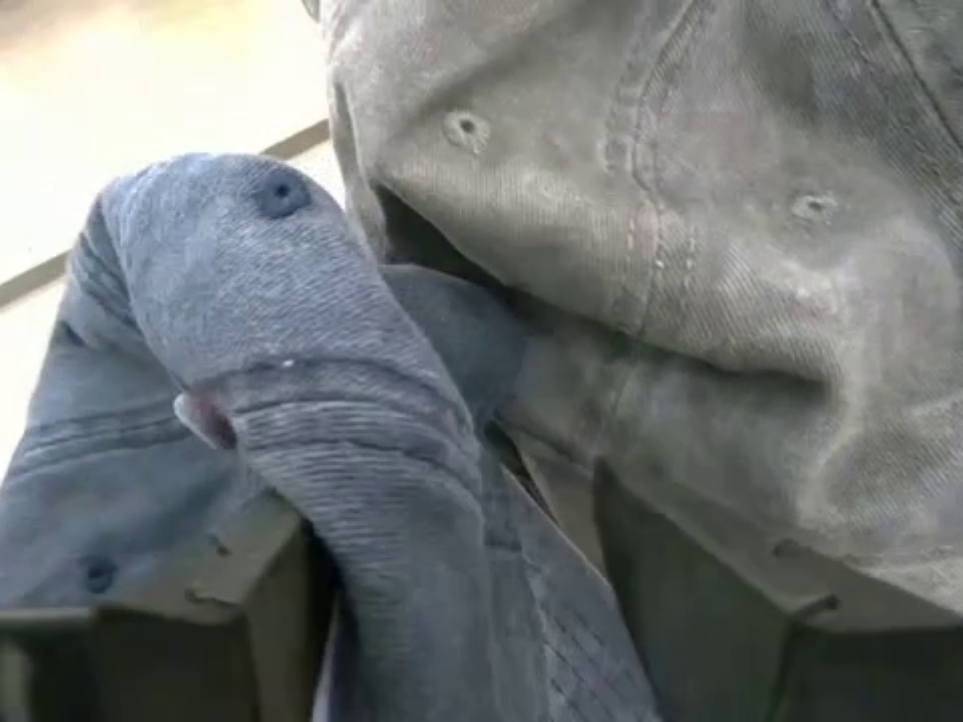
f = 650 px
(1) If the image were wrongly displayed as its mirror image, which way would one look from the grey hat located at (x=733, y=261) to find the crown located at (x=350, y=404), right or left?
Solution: right
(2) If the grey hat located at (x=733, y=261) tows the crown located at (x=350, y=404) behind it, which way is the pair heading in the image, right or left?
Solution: right
